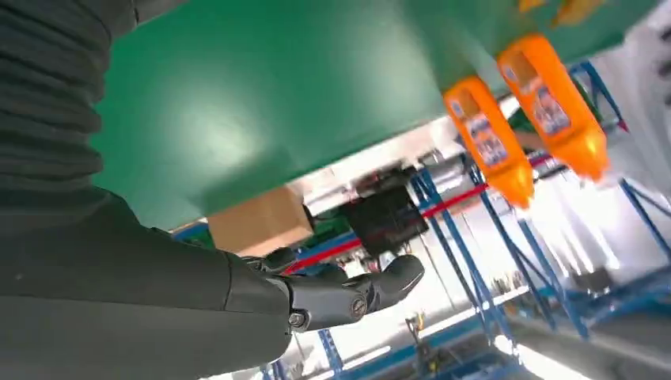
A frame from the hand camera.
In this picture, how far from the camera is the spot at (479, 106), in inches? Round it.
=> I'd say 26 inches.
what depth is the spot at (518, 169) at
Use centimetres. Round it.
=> Around 63 centimetres.
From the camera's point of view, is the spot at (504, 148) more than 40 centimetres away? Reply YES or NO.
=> YES
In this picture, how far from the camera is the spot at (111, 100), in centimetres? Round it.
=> Approximately 34 centimetres.
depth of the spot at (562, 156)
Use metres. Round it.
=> Maybe 0.61 metres.
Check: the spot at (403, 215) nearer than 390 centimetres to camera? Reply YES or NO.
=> YES
